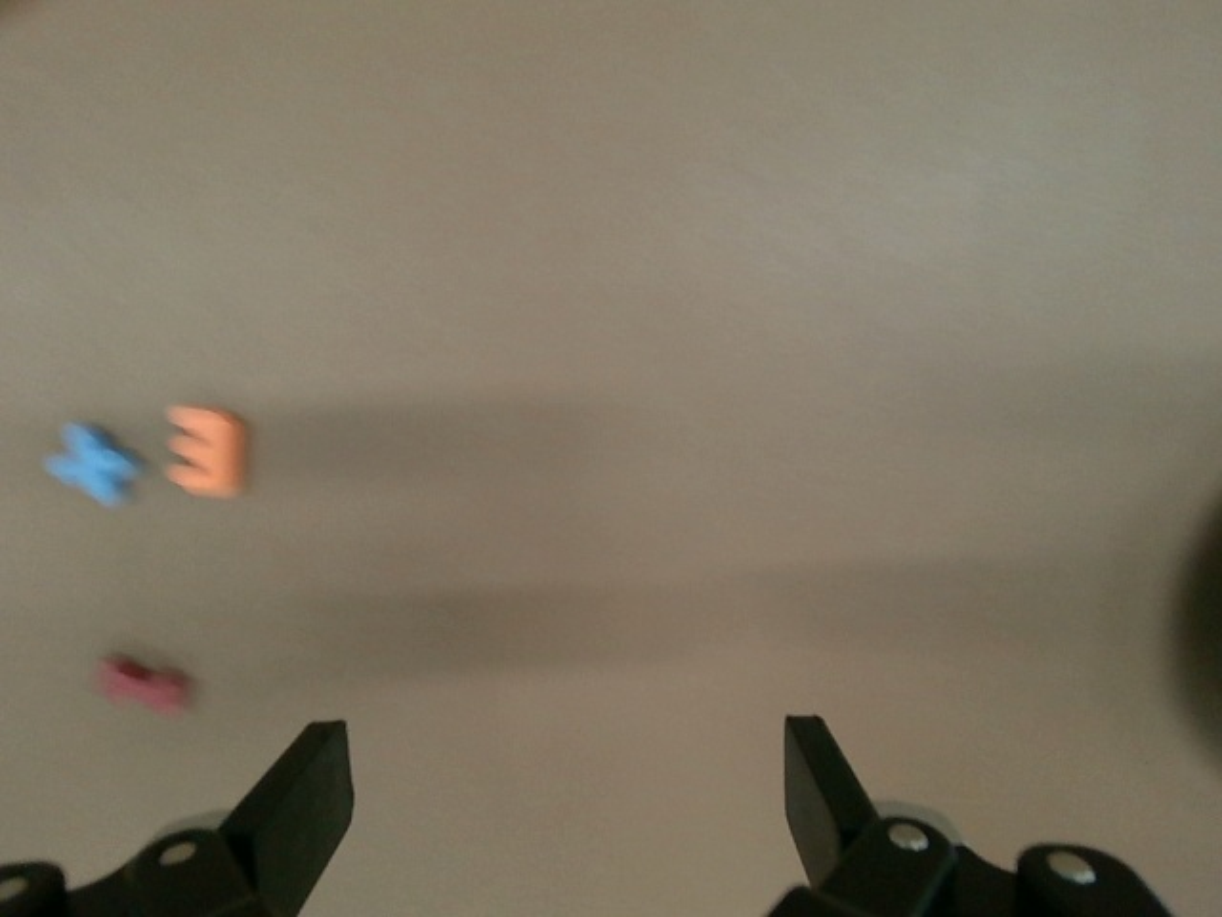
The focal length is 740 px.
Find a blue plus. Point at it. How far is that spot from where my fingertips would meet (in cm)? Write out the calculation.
Where the fingertips would meet: at (566, 730), depth ≈ 16.4 cm
Blue plus: at (92, 463), depth ≈ 28.9 cm
Forward = object depth - fingertip depth = 28.9 - 16.4 = 12.5 cm
Right of the fingertips ≈ -19.6 cm
Down from the fingertips ≈ -5.9 cm
Total distance = sqrt(forward^2 + right^2 + down^2) = sqrt(12.5^2 + (-19.6)^2 + (-5.9)^2) = 24.0 cm
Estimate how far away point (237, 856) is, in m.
0.109
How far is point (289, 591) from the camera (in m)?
0.305
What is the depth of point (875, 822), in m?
0.108
